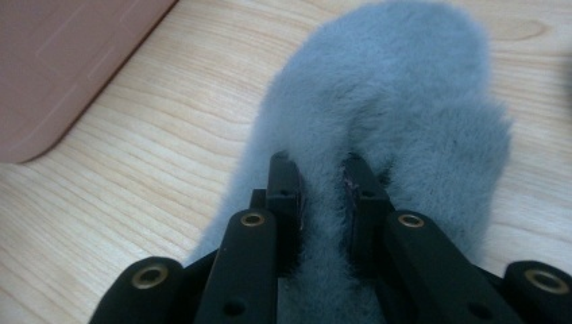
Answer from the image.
> Any idea how far the pink tub at x=66, y=61 is from the spot at pixel x=493, y=111? Roughly is fine.
Approximately 20 cm.
> Give the depth of the spot at pixel x=190, y=170 relative to the camera. Roughly is fine.
Looks like 14 cm.
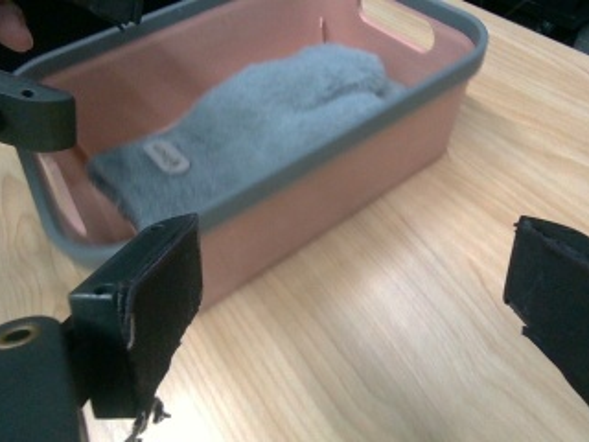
> Any idea how far the towel at x=265, y=118 is from the spot at pixel x=210, y=170? Roughly is fine.
Approximately 5 cm.
> Give the depth of the towel at x=265, y=118 relative to the camera. Roughly is fine.
Looks like 25 cm.
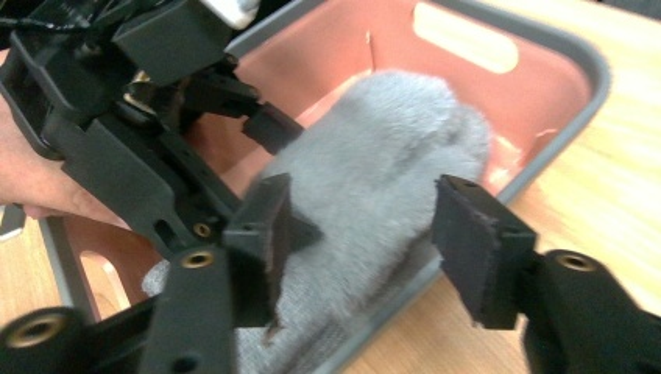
> Any idea how far the knitted cuff at x=374, y=173 is from the spot at pixel x=509, y=257? Roughly is fine.
Approximately 11 cm.
> Give the depth of the knitted cuff at x=374, y=173 relative to the camera. Roughly is fine.
Looks like 18 cm.
